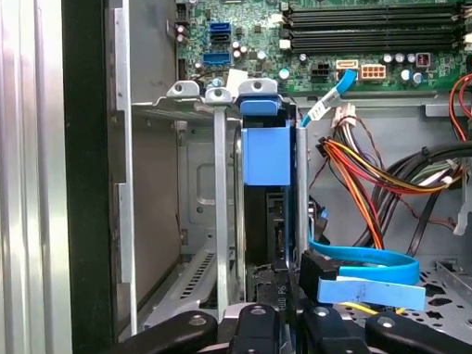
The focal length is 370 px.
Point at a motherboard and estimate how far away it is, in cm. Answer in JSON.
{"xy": [296, 3], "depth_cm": 30.0}
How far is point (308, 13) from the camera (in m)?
0.295
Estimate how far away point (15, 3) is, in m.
0.339
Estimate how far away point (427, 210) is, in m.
0.301
